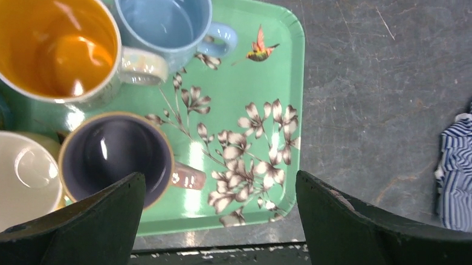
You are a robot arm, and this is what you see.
Can you confirm the jaws are lined up with the light blue ceramic mug at x=165, y=26 to within 4 centimeters?
Options: Yes | No
No

how much to nudge the hand left or right for the green floral tray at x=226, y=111
Right: 0.9 centimeters.

Right or left: which way to slide the gripper toward the orange-lined mug at x=46, y=42?
Options: left | right
left

how far forward must the claw go to be level with the green floral tray
Options: 18.5 centimeters | 8.7 centimeters | 4.1 centimeters | 38.9 centimeters
18.5 centimeters

